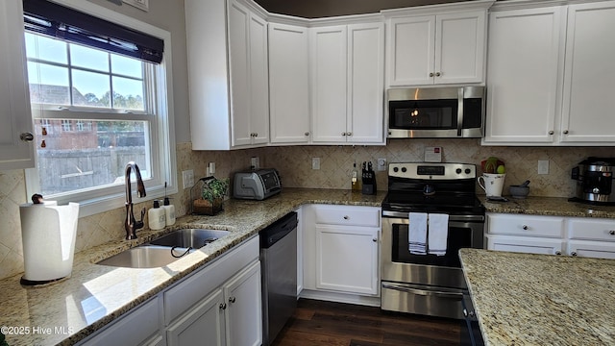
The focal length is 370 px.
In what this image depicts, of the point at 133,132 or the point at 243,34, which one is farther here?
the point at 243,34

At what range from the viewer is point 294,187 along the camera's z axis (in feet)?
12.4

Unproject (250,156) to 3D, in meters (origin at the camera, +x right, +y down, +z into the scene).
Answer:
(-0.55, -0.16, 3.59)

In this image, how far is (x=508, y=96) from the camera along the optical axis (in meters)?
2.93

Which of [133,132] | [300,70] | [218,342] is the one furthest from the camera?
[300,70]

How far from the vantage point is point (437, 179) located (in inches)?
130

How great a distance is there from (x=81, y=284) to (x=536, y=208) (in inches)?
114

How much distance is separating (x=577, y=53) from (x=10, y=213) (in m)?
3.61

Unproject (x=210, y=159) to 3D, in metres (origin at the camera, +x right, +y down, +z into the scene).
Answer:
(-0.75, -0.11, 2.91)

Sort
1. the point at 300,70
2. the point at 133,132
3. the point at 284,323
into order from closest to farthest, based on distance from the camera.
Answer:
the point at 133,132, the point at 284,323, the point at 300,70

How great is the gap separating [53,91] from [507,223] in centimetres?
293

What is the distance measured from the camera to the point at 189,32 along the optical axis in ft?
8.43

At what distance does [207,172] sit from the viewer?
2.86 m

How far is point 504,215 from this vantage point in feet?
9.02

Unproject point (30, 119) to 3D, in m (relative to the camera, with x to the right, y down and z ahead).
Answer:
(-0.94, -0.18, 1.27)

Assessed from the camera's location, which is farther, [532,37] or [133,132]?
[532,37]

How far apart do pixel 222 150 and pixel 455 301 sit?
212cm

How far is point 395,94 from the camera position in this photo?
121 inches

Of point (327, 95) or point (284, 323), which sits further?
point (327, 95)

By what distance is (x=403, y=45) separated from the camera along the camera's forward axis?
3.04 metres

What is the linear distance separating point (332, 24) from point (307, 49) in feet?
0.96

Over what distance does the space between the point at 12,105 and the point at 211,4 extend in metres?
1.62

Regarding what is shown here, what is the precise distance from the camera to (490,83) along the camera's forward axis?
2.95m
